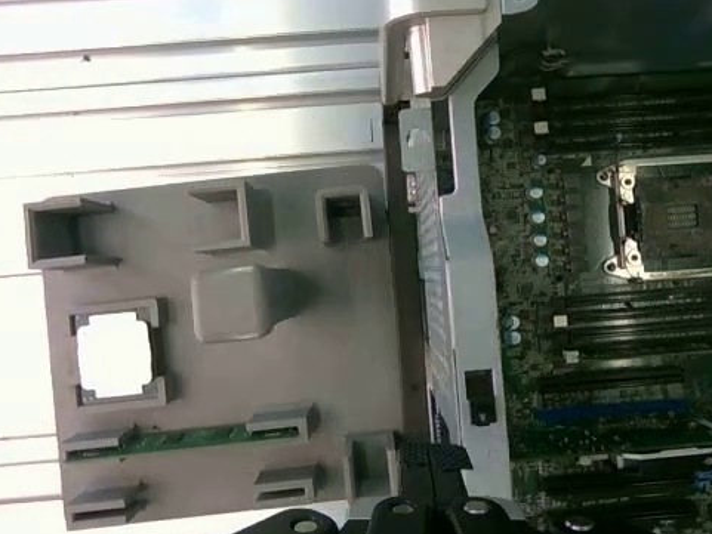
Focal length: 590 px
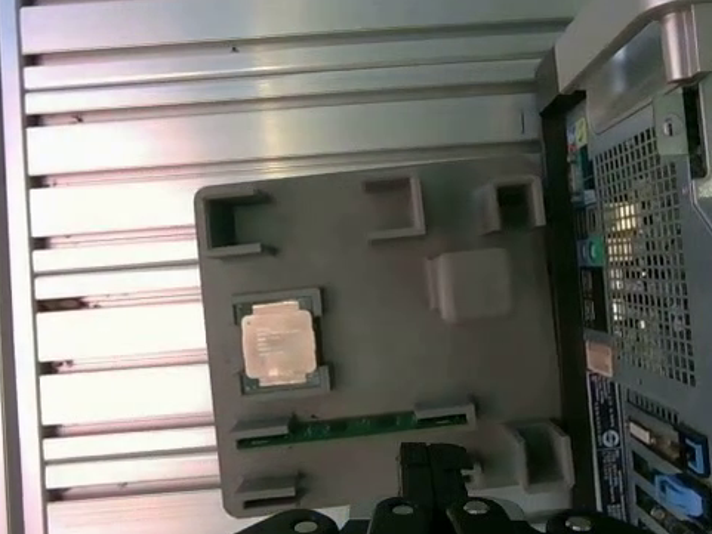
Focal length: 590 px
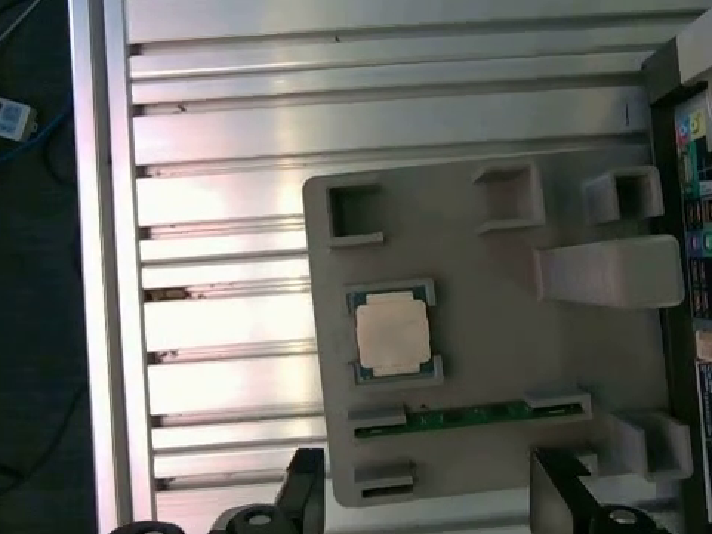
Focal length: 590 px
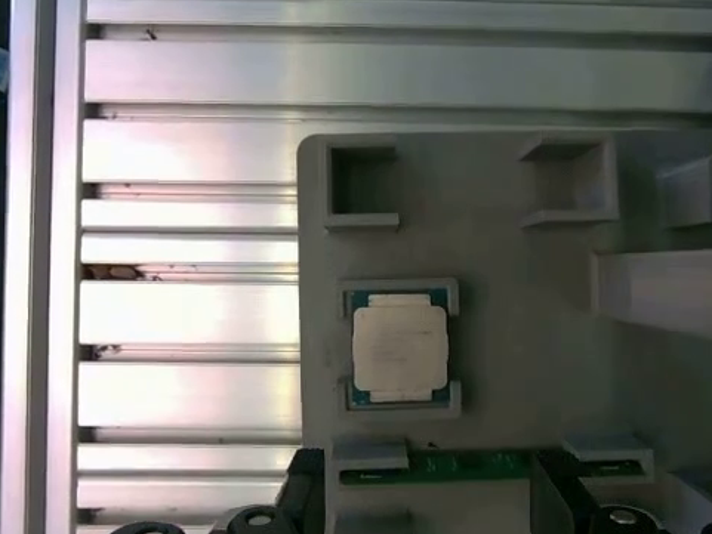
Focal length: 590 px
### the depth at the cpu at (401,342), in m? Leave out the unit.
0.267

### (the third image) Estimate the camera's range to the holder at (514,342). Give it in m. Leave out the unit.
0.365

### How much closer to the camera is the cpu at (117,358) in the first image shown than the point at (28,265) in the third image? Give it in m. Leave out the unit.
0.849

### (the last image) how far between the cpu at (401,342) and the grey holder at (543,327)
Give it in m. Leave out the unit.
0.071

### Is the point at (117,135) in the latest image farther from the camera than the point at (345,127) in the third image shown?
no

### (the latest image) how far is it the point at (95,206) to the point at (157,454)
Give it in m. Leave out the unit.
0.126

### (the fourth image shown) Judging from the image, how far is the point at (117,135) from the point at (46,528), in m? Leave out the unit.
0.194

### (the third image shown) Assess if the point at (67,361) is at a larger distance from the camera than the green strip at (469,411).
yes

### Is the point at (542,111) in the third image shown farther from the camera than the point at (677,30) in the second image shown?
yes

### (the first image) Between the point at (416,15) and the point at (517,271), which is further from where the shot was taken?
point at (517,271)

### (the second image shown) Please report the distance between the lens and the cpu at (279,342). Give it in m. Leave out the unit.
0.356

